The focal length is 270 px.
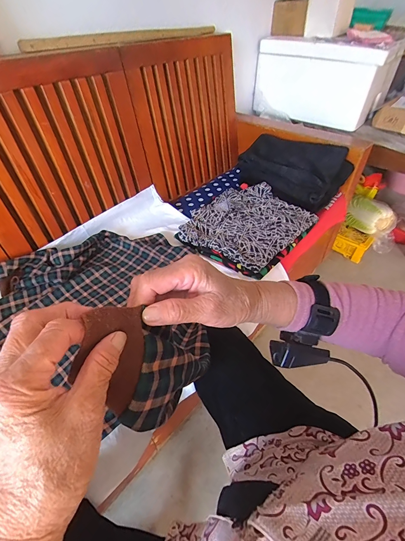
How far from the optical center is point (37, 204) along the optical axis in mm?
705

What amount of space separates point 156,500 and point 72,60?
3.645ft

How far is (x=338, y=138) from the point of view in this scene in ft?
3.080

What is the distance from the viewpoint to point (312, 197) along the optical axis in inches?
34.13

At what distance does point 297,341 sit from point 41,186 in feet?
2.326

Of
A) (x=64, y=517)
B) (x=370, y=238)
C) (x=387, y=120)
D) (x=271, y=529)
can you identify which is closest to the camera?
(x=64, y=517)

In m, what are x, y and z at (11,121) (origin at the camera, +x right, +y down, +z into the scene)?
(-0.428, -0.334, 0.614)

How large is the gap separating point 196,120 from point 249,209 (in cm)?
40.2

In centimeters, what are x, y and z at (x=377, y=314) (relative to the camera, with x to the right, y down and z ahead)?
(20.0, 5.0, 31.3)

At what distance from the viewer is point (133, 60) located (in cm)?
76.6

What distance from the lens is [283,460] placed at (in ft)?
1.202

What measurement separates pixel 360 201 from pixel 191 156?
0.823m

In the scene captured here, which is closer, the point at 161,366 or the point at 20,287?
the point at 161,366

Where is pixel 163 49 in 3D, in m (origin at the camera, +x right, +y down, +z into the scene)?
(-0.118, -0.666, 0.825)

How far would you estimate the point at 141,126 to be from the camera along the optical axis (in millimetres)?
846

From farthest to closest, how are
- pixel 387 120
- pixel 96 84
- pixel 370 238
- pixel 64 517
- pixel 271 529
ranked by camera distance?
pixel 370 238, pixel 387 120, pixel 96 84, pixel 271 529, pixel 64 517

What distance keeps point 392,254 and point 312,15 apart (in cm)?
109.4

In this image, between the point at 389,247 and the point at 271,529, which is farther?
the point at 389,247

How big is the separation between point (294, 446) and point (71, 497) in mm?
323

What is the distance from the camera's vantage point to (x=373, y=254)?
4.225ft

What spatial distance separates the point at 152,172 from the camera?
93.1 cm

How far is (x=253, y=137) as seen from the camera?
110.0 centimetres

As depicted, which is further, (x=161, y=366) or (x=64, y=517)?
(x=161, y=366)
